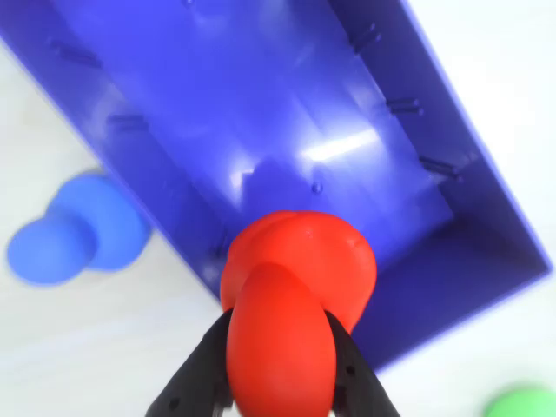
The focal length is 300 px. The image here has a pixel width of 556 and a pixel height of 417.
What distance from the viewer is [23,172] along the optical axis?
0.624 feet

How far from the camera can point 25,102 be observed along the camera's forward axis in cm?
18.7

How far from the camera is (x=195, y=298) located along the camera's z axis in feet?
0.683

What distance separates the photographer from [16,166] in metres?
0.190

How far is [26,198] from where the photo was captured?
192 millimetres

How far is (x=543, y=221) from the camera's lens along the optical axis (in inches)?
6.98

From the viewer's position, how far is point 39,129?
0.620ft
